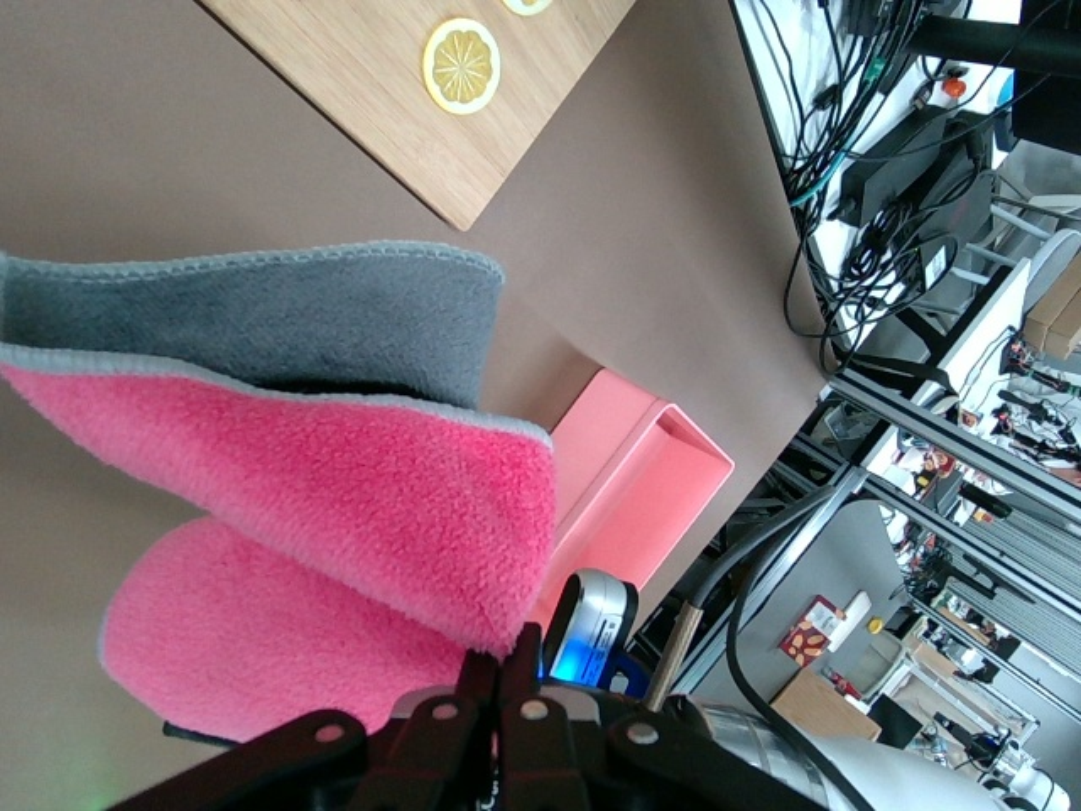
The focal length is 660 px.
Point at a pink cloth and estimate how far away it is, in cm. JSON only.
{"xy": [233, 641], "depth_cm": 17.4}
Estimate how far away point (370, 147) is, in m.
0.44
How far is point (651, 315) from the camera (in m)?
0.74
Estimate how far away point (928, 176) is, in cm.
92.9
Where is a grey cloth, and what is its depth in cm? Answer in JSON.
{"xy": [380, 316], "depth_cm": 16.1}
